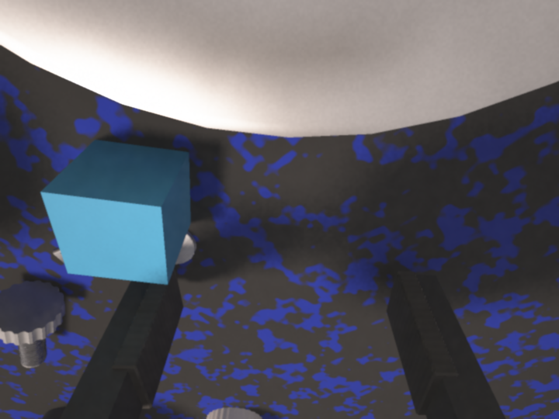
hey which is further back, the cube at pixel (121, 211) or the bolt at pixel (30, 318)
The bolt
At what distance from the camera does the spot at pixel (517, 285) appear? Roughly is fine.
About 5 inches
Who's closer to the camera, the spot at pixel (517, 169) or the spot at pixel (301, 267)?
The spot at pixel (517, 169)
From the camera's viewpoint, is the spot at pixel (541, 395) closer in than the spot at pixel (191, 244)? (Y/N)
N
